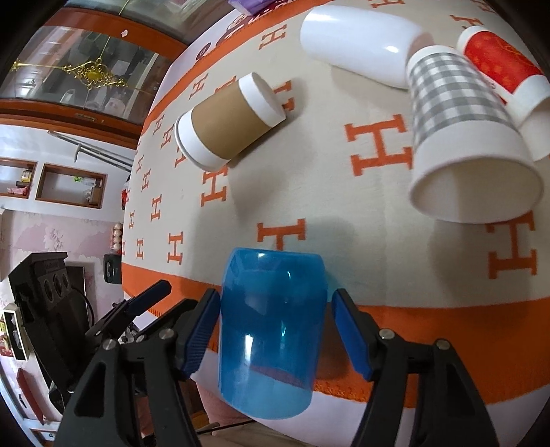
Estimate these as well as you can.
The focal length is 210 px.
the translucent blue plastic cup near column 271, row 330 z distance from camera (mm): 101
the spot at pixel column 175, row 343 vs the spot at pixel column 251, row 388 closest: spot at pixel column 175, row 343
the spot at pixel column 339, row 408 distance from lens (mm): 118
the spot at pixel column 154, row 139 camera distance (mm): 393
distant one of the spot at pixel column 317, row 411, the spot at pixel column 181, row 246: spot at pixel column 181, row 246
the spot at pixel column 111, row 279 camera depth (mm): 1135
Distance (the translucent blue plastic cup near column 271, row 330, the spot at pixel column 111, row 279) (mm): 1574
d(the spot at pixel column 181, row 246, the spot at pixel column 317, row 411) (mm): 243
